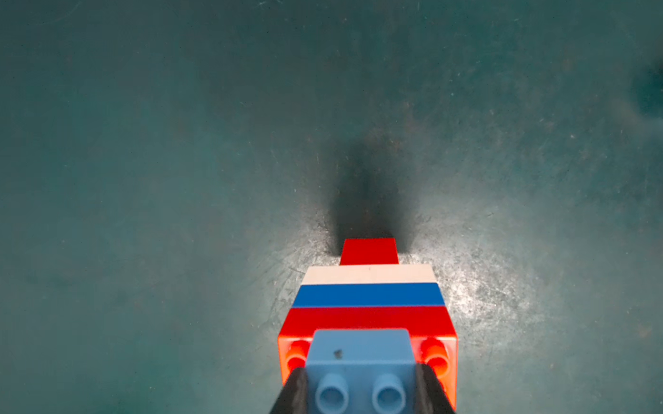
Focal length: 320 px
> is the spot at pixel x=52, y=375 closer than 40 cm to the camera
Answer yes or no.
yes
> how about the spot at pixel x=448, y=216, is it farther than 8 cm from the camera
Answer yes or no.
yes
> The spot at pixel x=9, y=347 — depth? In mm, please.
256 mm
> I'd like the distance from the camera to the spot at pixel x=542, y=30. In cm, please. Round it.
16 cm
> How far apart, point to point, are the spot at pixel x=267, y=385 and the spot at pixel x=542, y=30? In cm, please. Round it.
27 cm
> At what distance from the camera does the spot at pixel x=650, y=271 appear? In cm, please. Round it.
18 cm
